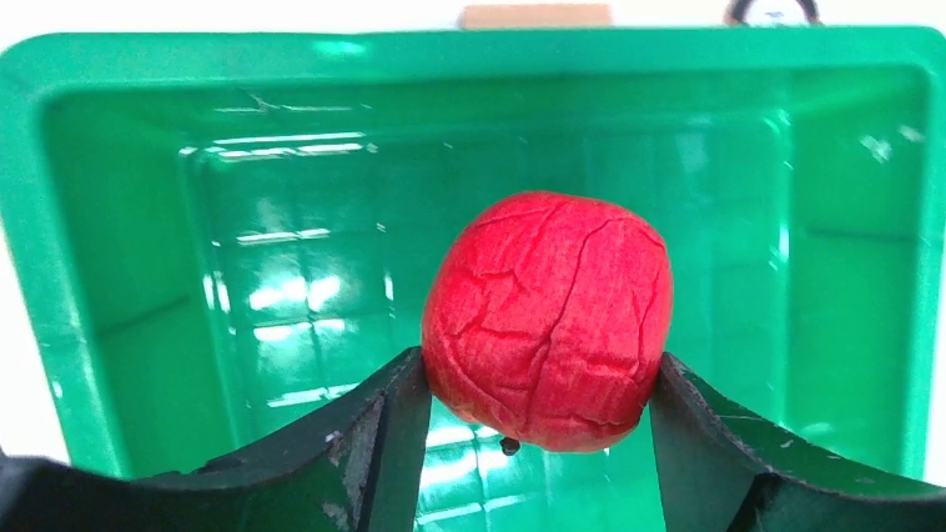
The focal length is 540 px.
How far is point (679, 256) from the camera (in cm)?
21.2
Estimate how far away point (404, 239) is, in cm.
18.6
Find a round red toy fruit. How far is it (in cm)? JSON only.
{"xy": [549, 302], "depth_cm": 11.9}
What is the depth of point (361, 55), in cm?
11.9
